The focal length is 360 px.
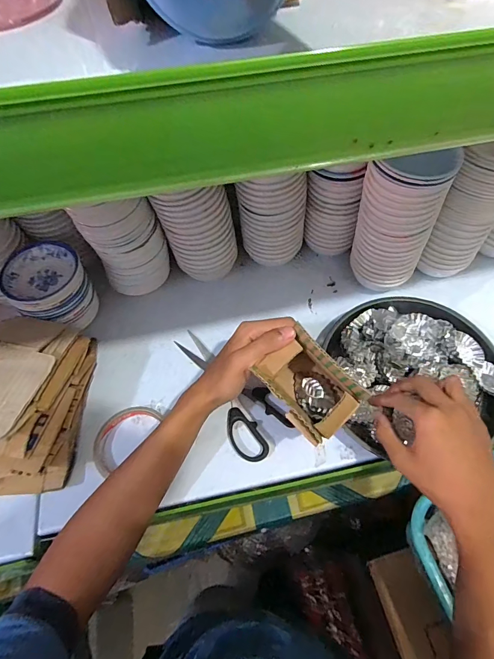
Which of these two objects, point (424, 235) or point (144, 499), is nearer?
point (144, 499)

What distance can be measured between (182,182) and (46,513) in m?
0.396

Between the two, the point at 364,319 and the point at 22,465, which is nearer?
the point at 22,465

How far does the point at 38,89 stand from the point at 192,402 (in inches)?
11.12

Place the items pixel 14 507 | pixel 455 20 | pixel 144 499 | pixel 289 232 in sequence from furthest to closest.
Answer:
pixel 289 232
pixel 14 507
pixel 144 499
pixel 455 20

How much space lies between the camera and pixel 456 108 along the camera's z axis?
0.529 ft

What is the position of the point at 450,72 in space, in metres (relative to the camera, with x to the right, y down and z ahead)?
(0.086, -0.107, 0.149)

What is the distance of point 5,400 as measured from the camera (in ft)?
1.196

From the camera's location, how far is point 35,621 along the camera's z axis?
0.980 feet

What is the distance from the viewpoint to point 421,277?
0.530 metres

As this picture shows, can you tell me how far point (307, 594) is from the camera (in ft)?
2.359

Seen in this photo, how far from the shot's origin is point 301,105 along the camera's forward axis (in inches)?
6.05

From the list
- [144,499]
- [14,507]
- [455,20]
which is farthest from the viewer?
[14,507]

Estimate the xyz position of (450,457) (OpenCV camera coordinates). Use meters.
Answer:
(0.181, 0.114, 0.301)

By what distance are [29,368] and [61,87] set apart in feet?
1.049

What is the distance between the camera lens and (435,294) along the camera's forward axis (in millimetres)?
513

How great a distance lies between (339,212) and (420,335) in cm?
18.8

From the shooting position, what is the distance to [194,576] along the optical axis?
124.9 cm

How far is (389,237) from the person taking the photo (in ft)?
1.373

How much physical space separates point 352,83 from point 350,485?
49.3 cm

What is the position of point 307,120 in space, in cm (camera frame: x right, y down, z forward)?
(2.7, -9.0, 15.8)

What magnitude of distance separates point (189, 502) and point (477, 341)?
399mm

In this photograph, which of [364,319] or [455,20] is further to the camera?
[364,319]
